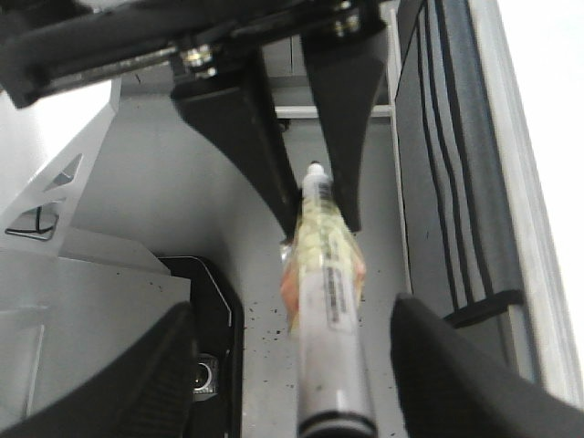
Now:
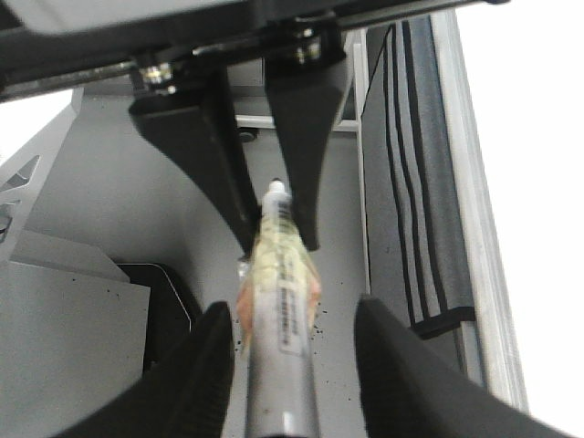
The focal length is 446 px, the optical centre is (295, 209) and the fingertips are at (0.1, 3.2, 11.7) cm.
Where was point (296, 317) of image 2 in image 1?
[344, 295]
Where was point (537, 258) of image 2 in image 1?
out of view
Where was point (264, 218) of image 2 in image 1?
[305, 200]
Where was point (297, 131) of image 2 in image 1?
[337, 107]
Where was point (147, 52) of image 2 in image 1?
[186, 35]
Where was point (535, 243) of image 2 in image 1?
out of view
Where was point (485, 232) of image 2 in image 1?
[534, 209]
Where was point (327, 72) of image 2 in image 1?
[366, 43]
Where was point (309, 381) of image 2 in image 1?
[361, 359]
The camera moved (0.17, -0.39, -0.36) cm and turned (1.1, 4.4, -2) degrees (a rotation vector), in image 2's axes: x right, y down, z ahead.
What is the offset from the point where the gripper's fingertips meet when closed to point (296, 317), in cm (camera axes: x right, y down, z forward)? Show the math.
Same point in image 1: (344, 295)
Lens distortion: small, but the shift is too small to rely on once the turn is undone
Depth ≈ 11.1 cm
Right of the camera = (x − centre x) × depth / focal length = (296 − 295) × 11.1 / 446 = 0.0 cm
Down from the camera = (y − centre y) × depth / focal length = (317 − 209) × 11.1 / 446 = 2.7 cm
Offset = (right, down, depth) − fingertips = (0.0, 2.7, 11.1) − (0.1, 3.2, 11.7) = (-0.1, -0.5, -0.6) cm
Would the fingertips close on that exact spot? yes
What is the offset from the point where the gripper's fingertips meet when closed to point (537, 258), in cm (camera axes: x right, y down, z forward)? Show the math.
Same point in image 1: out of view, so can't triangulate
Depth ≈ 25.4 cm
Right of the camera ≈ 13.6 cm
Down from the camera ≈ 2.8 cm
Offset = (right, down, depth) − fingertips = (13.6, 2.8, 25.4) − (0.1, 3.2, 11.7) = (13.5, -0.4, 13.7) cm
Would the fingertips close on that exact spot? no
